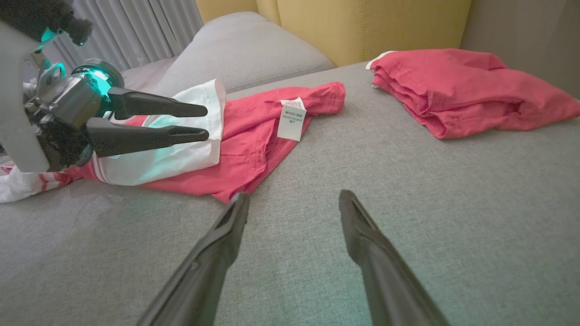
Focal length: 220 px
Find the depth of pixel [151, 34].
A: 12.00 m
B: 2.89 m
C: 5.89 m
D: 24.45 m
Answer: B
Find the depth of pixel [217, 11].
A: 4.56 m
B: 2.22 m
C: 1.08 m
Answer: B
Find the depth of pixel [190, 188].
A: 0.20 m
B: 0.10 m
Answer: A
